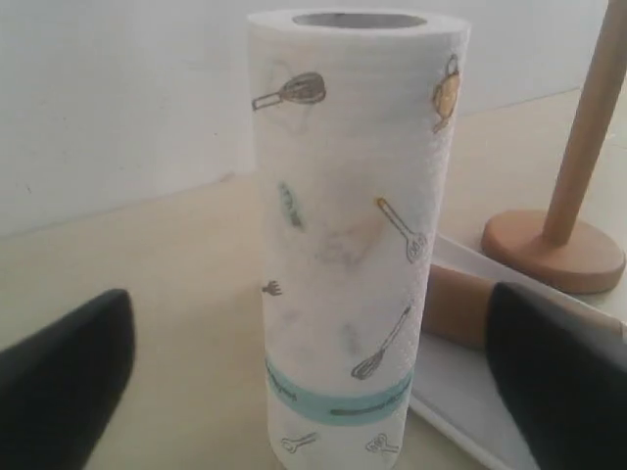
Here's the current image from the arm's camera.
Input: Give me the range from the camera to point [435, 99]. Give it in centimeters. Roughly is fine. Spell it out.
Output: sixteen centimetres
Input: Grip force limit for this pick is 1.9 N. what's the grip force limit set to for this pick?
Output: 1.9 N
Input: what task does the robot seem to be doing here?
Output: Probably grasping the paper towel roll
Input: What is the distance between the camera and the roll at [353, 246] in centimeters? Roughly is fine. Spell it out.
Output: nineteen centimetres
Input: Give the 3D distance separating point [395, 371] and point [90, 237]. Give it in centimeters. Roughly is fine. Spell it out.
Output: thirty-nine centimetres
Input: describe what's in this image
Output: A white paper towel roll printed with kitchen utensils stands upright on a beige surface between two blurry dark gripper fingers, with a wooden post on a round base and a white tray-like piece holding a brown cylinder to the right.
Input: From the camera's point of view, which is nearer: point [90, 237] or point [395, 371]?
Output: point [395, 371]
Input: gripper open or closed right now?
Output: Open
